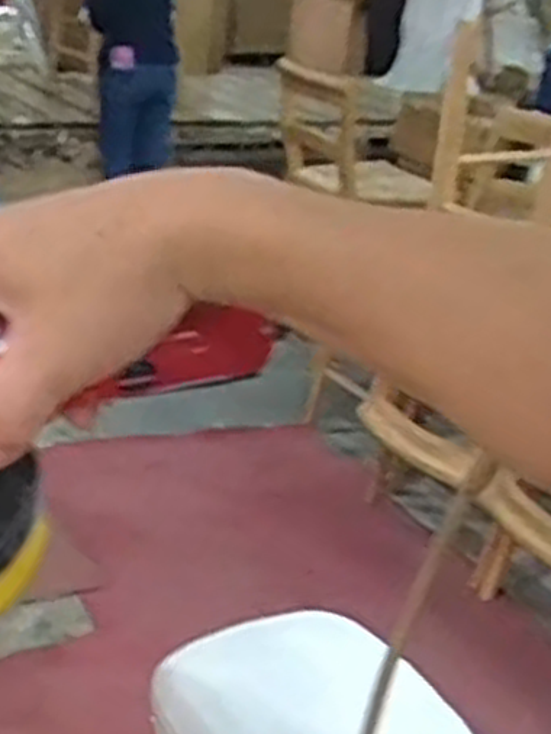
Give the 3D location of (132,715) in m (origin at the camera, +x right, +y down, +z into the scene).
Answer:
(-0.258, 0.633, 1.885)

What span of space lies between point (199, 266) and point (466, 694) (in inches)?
83.45

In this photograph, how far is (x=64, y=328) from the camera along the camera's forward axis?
0.366 m

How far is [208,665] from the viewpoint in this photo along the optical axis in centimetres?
125.4

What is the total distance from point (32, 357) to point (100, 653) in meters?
1.818

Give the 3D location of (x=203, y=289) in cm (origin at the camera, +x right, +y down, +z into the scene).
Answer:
(-2.5, -2.7, 37.5)

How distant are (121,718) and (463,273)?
1.694 metres

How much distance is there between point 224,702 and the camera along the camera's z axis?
3.969ft

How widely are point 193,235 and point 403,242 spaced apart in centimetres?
6.9

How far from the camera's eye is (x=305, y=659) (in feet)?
4.186

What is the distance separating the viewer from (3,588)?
16.25 inches

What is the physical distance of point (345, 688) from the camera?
1247 millimetres

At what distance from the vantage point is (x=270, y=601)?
8.405 ft

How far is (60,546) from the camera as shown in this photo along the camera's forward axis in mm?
2501

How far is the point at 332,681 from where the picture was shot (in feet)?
4.103

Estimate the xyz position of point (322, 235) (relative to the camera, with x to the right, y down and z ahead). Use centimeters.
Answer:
(1.5, -4.3, 36.4)

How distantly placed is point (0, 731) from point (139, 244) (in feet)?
5.496

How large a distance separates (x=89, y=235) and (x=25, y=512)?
118 mm
